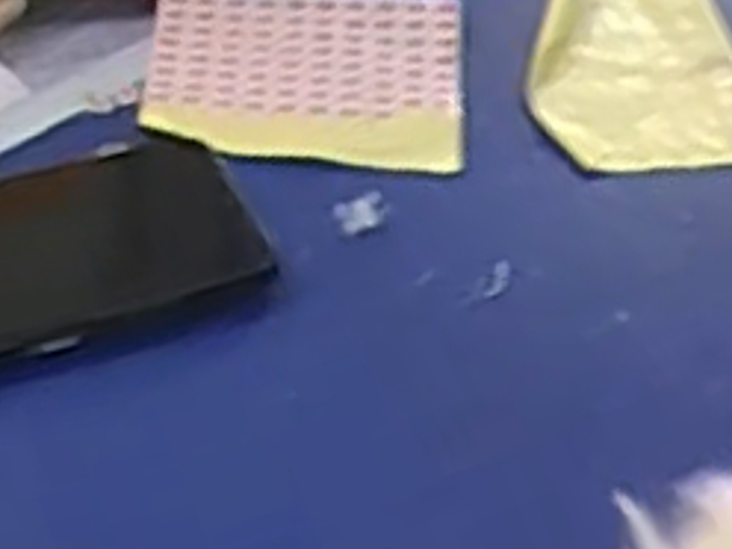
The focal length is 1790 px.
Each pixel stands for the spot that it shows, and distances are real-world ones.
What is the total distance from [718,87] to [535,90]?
0.237ft

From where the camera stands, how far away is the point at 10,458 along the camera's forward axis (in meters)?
0.55

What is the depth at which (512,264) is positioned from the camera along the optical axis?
2.067ft

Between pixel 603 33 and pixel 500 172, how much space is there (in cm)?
9.5

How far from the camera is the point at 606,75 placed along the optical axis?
0.71 meters

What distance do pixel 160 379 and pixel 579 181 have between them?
0.607 ft

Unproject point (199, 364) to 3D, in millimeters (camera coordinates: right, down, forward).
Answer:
(-54, 29, 579)

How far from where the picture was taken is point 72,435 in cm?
55.9

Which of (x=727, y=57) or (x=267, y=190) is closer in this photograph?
(x=267, y=190)

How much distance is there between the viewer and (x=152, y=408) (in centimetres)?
56.9

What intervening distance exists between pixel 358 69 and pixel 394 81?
15 millimetres

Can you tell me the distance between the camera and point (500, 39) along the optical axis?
0.73m

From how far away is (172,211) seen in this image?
61.1 cm

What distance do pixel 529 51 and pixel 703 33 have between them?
76 mm

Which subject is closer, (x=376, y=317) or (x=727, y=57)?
(x=376, y=317)

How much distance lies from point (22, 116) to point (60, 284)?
0.11 meters

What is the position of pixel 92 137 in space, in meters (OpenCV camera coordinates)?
(-0.100, -0.051, 0.655)

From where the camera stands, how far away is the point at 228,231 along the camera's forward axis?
60.8 cm

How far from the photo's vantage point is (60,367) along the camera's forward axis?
56.8 cm

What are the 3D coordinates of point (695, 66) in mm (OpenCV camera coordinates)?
(130, -83, 718)
